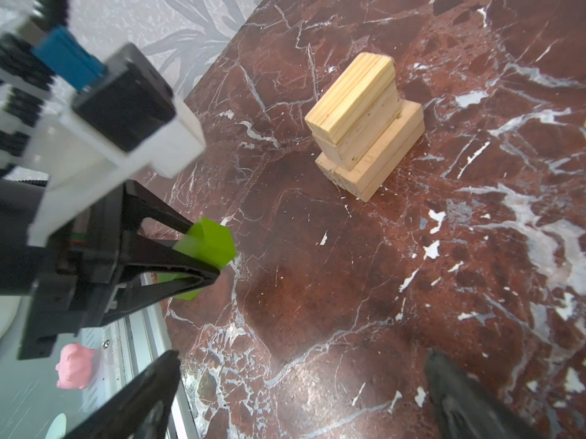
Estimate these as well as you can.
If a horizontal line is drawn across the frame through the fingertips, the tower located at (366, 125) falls above it.
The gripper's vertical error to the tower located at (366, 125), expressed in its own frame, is 0.06 m up.
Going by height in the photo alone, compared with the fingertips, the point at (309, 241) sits higher.
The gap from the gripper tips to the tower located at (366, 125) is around 0.15 m.
